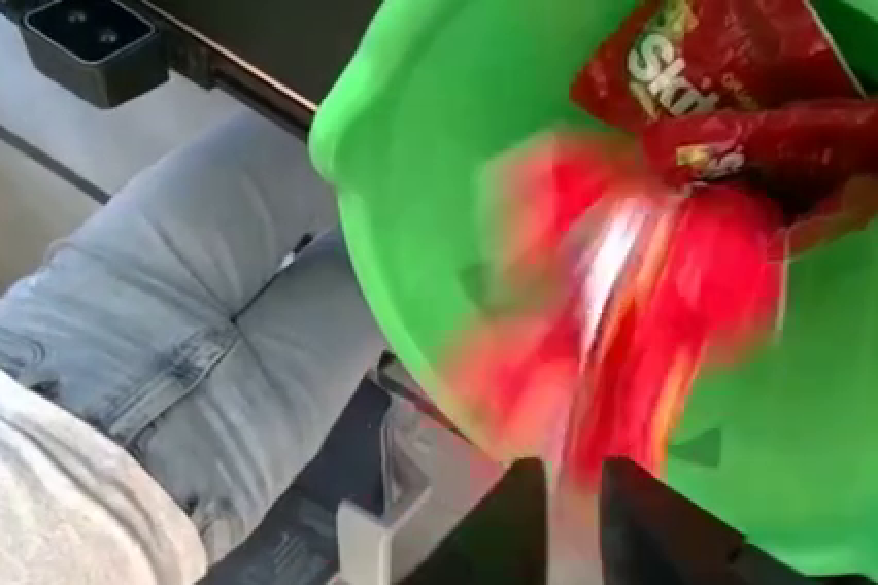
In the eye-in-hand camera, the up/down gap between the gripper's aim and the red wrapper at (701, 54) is 2.9 in up.
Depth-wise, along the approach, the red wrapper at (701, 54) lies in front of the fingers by 4.5 in.
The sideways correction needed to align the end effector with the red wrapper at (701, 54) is 1.7 in right.
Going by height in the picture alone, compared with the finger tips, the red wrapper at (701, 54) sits higher.
